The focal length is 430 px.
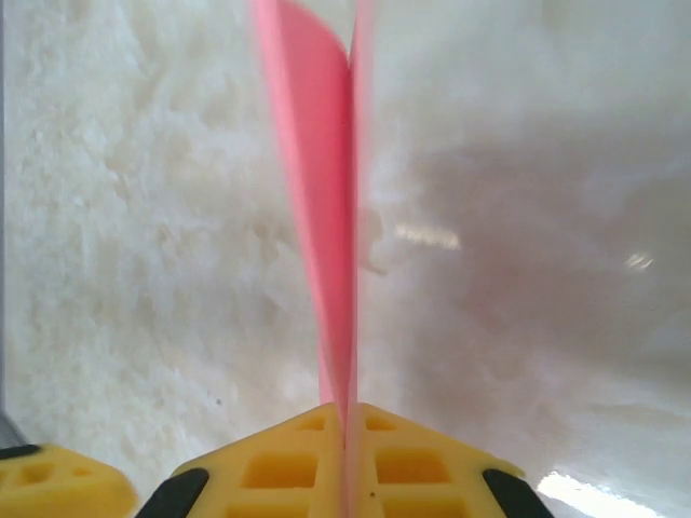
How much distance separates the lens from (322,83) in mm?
177

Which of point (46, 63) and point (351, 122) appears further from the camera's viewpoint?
point (46, 63)

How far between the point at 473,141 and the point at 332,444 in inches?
4.33

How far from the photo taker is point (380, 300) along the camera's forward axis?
0.546 feet

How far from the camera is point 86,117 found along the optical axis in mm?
330

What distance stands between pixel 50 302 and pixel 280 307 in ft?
1.032

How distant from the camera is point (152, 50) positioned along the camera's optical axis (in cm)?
26.5

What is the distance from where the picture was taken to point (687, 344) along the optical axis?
109 mm

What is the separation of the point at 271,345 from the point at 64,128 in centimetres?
29.9

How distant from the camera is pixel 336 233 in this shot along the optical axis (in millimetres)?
185

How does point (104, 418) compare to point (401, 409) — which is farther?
point (104, 418)

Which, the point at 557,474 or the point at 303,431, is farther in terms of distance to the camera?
the point at 557,474

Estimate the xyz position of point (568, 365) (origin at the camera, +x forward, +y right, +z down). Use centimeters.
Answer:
(12.6, 6.7, 3.0)

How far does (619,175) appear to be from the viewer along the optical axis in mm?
117

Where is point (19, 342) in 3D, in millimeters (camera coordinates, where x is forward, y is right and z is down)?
(459, -356, 86)

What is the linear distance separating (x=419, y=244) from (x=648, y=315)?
72mm

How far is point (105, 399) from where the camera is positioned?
32.9 centimetres

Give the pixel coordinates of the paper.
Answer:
(325, 216)
